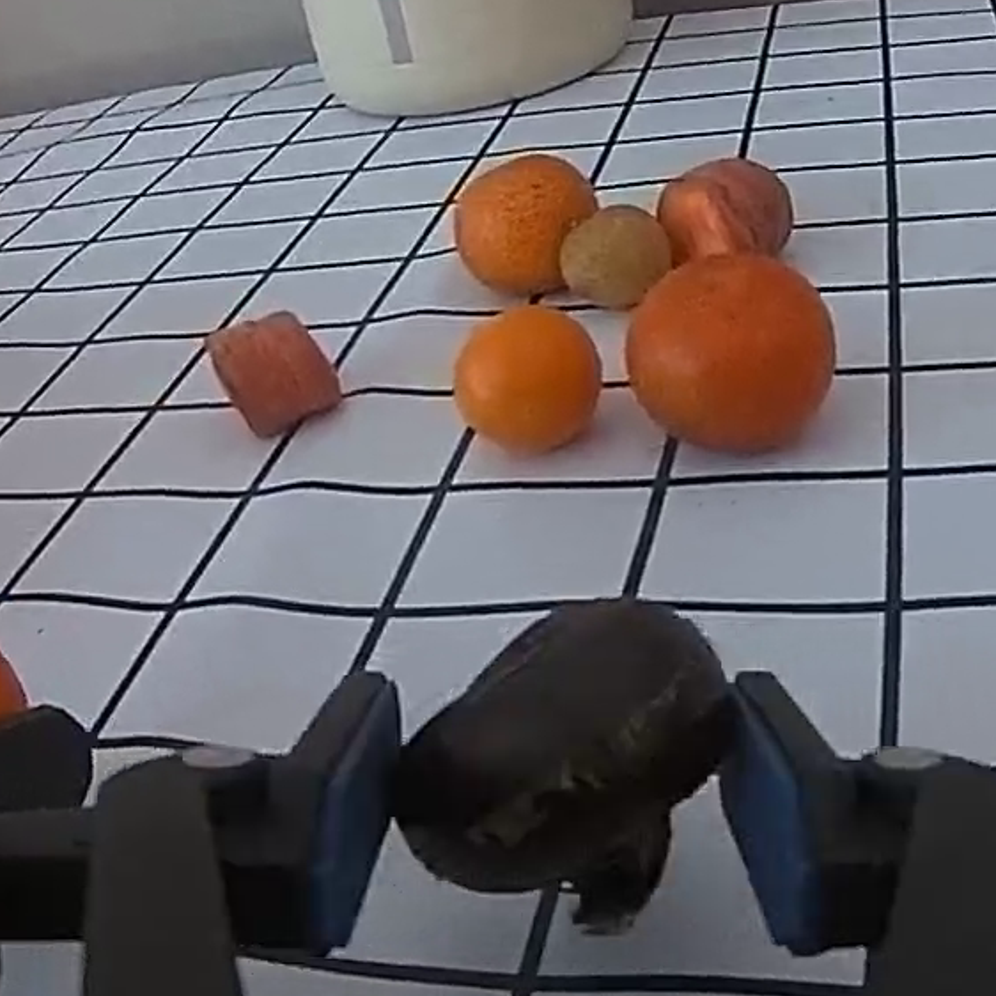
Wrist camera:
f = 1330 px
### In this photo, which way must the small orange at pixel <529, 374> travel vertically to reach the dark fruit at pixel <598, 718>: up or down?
Down

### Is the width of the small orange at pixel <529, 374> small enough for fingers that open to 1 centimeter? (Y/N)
N

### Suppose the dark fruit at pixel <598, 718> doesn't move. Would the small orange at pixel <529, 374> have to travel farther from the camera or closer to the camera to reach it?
Closer

